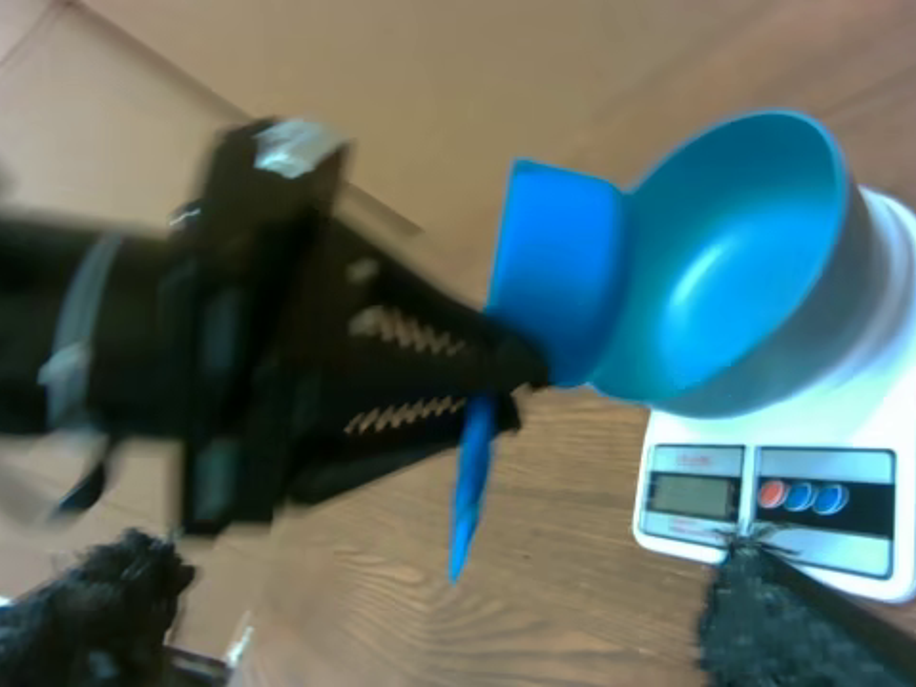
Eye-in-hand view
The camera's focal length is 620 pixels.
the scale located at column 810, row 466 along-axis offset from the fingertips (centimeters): 18
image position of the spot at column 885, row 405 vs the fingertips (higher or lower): higher
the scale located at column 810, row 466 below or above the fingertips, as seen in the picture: above
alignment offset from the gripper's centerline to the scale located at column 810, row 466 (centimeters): right by 17, down by 11
